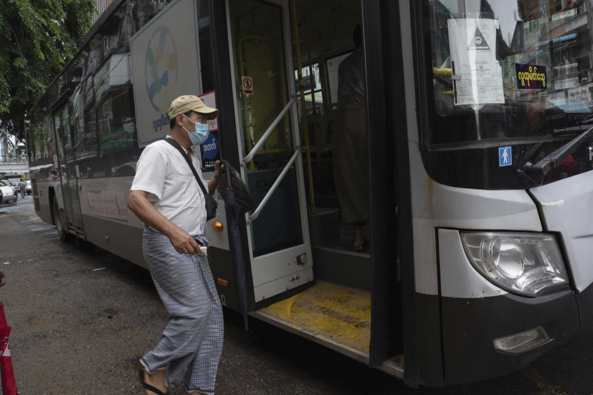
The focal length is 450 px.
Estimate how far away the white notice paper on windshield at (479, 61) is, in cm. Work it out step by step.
Endpoints: (472, 17), (479, 105)
Physical size ≈ 39.1 cm
Size in the image = √((479 − 472)² + (105 − 17)²) = 88 px
Distance from the camera = focal length × physical size ÷ size in the image = 450 × 39.1 ÷ 88 = 199.9 cm
